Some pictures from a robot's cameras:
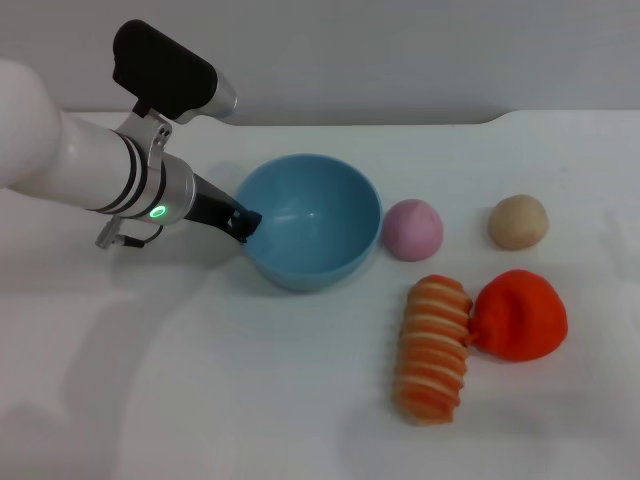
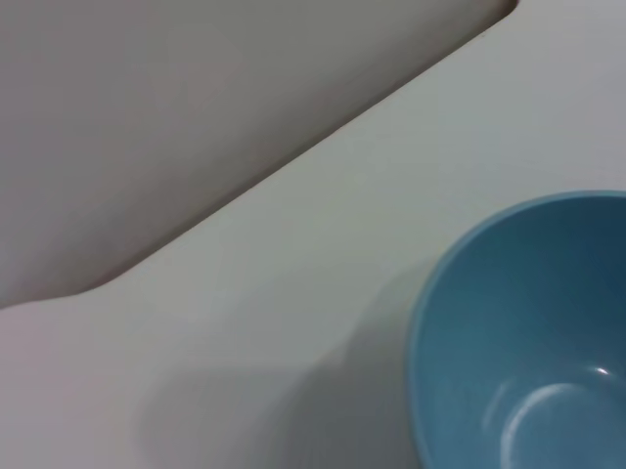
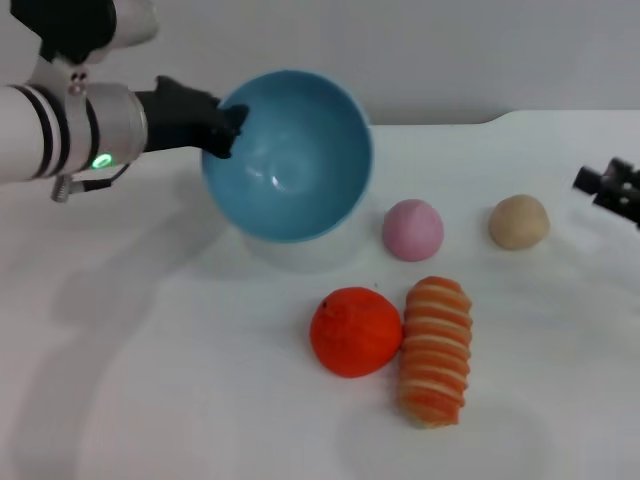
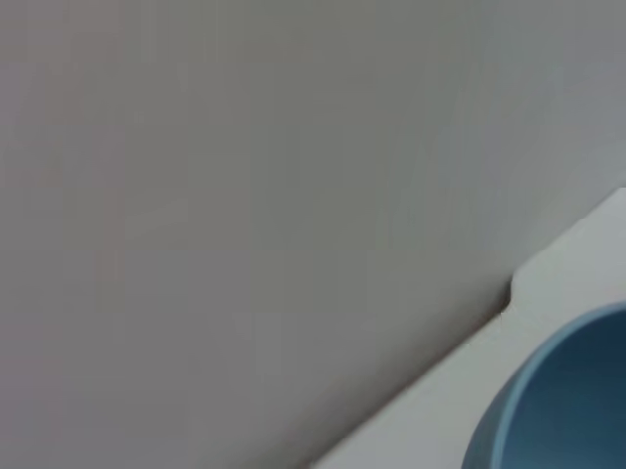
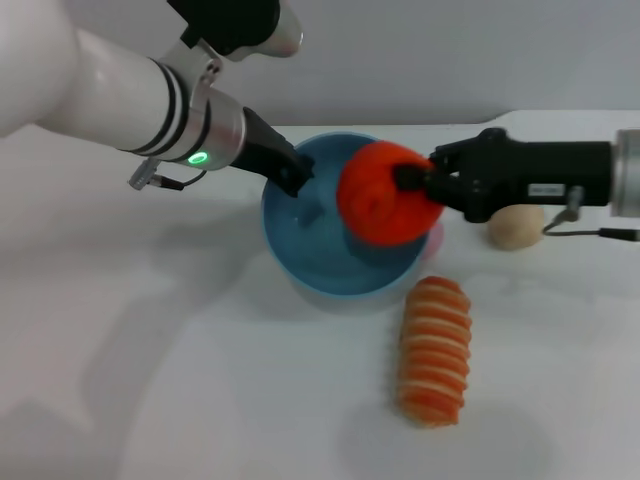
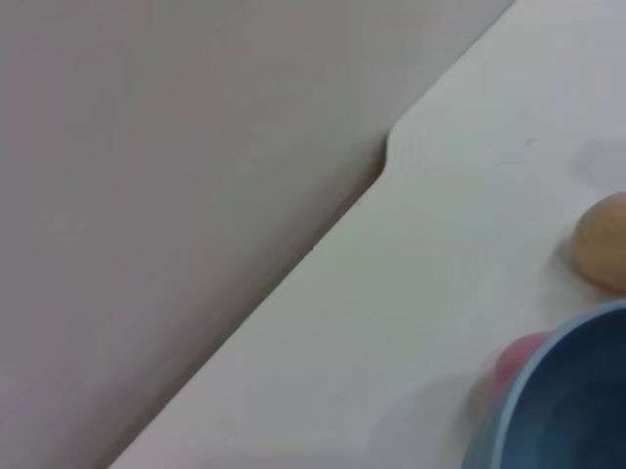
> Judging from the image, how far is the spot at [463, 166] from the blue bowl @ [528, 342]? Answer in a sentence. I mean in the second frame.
I'd say 11.4 centimetres.
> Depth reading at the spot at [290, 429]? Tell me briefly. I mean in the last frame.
About 32.9 centimetres.
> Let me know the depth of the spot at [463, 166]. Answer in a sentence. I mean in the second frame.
The camera is 31.7 centimetres from the spot at [463, 166].
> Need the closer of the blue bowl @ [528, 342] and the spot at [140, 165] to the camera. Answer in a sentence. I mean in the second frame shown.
The nearer one is the blue bowl @ [528, 342].
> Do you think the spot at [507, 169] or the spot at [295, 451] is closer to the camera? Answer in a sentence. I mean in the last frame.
The spot at [295, 451] is nearer.
